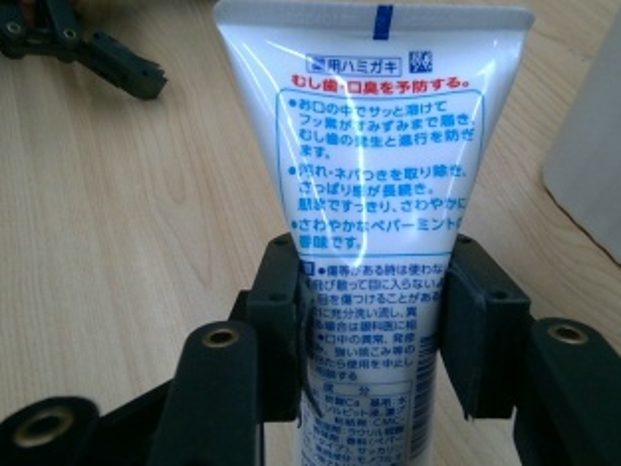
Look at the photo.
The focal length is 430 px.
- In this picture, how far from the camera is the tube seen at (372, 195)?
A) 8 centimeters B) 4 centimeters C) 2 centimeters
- A
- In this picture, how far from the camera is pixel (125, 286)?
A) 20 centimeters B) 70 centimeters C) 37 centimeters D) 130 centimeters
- A
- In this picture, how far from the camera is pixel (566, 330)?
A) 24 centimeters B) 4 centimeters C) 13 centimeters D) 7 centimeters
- D
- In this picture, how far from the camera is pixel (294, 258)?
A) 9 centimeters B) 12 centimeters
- A
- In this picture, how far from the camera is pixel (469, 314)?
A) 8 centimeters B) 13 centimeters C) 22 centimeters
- A
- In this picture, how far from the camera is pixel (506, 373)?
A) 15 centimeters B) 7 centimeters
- B
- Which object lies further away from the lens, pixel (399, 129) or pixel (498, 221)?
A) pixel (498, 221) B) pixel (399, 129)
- A
